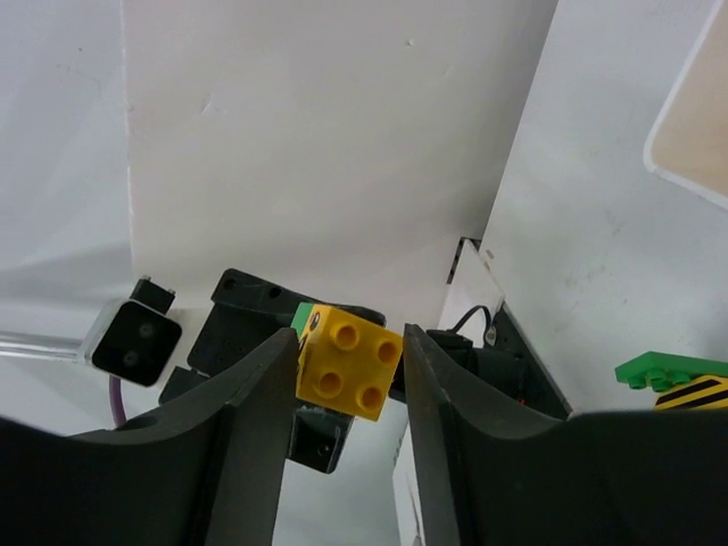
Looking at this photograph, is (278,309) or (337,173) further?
(337,173)

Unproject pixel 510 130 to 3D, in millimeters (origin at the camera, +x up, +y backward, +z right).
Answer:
(227, -696, 224)

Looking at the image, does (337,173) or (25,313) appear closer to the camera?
(337,173)

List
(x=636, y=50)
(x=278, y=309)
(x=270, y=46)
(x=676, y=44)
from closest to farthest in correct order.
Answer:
(x=278, y=309) → (x=676, y=44) → (x=636, y=50) → (x=270, y=46)

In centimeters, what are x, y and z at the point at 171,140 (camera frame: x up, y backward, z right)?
(20.0, -65.9, -28.8)

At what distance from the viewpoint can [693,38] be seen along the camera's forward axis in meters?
0.33

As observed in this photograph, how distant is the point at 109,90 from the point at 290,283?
40.3 centimetres

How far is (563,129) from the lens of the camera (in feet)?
1.64

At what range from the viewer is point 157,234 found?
725 millimetres

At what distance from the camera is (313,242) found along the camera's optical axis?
0.76 metres

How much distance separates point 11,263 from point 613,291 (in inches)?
35.78

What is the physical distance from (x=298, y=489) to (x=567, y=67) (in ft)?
3.41

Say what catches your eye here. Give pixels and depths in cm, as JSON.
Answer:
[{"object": "yellow brick", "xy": [349, 362], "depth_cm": 14.5}]

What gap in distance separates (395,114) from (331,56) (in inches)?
4.81

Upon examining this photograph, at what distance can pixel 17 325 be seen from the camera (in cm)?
82.0

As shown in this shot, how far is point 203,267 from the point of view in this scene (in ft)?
2.49

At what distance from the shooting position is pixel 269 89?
641mm

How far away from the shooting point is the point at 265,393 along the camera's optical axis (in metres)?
0.10
